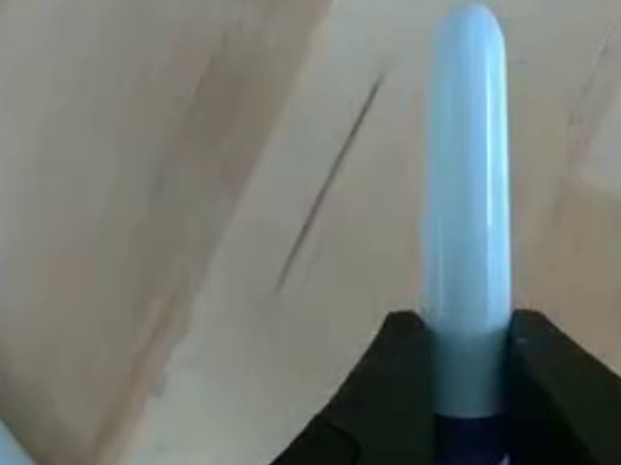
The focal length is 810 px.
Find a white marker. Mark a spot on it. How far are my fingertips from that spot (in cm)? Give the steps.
Where the fingertips would meet: at (482, 361), depth ≈ 10.9 cm
White marker: at (466, 241), depth ≈ 9.7 cm
Ahead = object depth - fingertip depth = 9.7 - 10.9 = -1.2 cm
Right of the fingertips ≈ -0.3 cm
Down from the fingertips ≈ -1.6 cm
Straight-line distance = √(ahead² + right² + down²) = √((-1.2)² + (-0.3)² + (-1.6)²) = 2.0 cm
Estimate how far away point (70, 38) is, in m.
0.120
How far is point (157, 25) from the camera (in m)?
0.121
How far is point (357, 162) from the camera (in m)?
0.125
